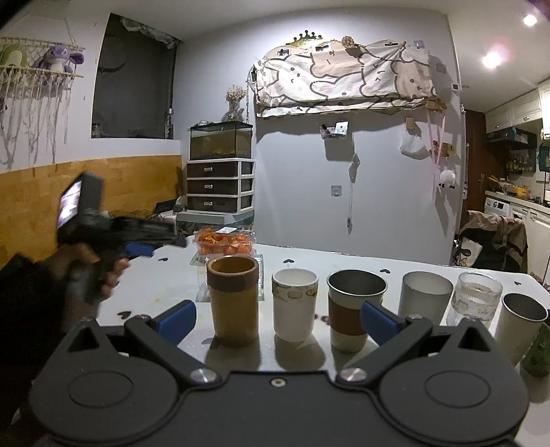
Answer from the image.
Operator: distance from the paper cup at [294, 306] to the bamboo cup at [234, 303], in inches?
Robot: Approx. 3.2 inches
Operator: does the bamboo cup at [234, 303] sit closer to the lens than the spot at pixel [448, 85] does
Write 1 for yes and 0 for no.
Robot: 1
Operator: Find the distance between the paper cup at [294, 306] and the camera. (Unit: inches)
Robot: Approx. 13.2 inches
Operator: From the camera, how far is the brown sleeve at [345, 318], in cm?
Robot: Approx. 31.7 centimeters
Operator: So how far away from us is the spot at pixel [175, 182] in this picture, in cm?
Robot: Approx. 156.5 centimeters
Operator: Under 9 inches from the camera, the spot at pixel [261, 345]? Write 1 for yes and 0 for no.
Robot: 0
